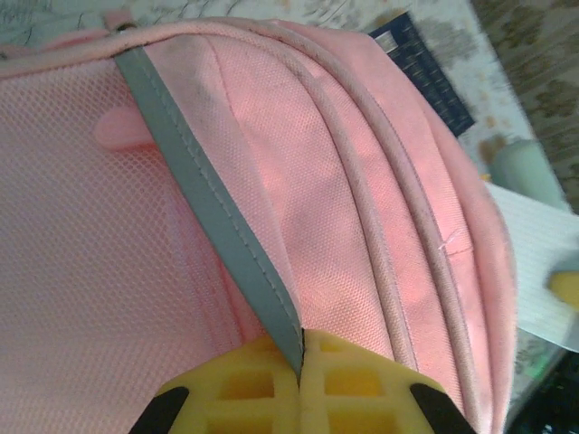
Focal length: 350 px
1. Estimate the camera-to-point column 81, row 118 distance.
0.091 m
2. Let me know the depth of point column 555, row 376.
0.494 m
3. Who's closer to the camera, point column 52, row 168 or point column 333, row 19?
point column 52, row 168
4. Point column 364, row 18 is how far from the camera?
0.485 m
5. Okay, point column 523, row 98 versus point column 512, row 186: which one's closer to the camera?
point column 512, row 186
